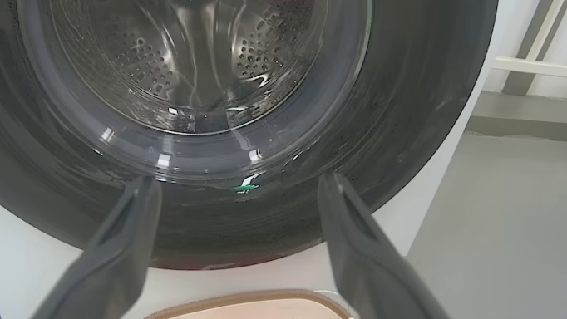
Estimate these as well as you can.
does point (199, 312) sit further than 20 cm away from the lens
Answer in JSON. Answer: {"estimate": true}
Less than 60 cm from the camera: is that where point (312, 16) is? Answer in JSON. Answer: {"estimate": true}
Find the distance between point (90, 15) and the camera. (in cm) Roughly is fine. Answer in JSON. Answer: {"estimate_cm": 33}
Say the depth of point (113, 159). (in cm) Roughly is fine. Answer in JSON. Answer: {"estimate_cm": 38}
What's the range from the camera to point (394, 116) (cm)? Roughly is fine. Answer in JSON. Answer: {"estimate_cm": 38}
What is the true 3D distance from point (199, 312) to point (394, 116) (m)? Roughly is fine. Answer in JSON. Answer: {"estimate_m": 0.32}
